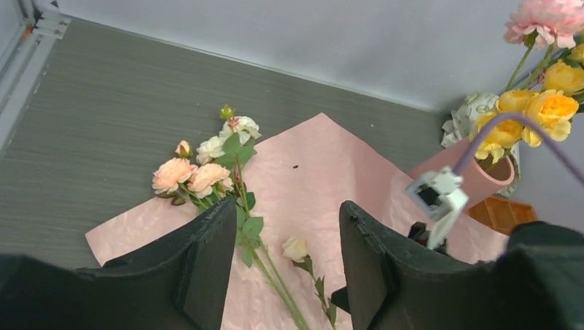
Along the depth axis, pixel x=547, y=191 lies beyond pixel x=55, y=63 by 208 mm.
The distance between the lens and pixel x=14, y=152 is 482 mm.
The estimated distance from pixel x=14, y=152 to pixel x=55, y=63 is 200 mm.
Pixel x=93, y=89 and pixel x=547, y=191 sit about 1059 mm from each other.
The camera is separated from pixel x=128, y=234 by 478 mm.
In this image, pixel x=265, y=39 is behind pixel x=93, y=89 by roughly 154 mm.
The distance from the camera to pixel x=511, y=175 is 454 mm.
